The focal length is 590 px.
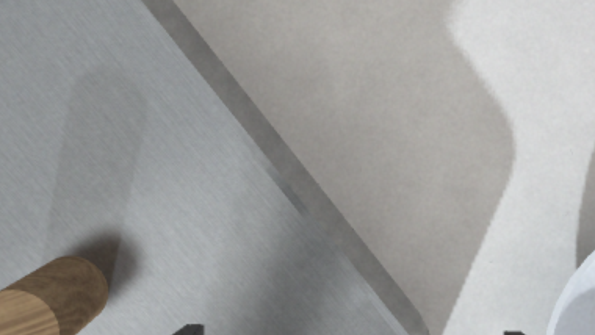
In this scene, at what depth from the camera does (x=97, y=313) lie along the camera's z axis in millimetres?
274

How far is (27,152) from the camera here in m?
0.272

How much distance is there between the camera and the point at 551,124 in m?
0.248

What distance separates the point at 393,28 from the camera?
25.0 cm

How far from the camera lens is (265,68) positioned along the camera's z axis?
258mm

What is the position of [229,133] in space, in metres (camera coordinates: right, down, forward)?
(-0.029, -0.014, 0.261)

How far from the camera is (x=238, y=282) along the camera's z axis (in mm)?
271

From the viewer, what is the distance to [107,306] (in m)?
0.279

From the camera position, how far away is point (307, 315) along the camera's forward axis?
269 millimetres
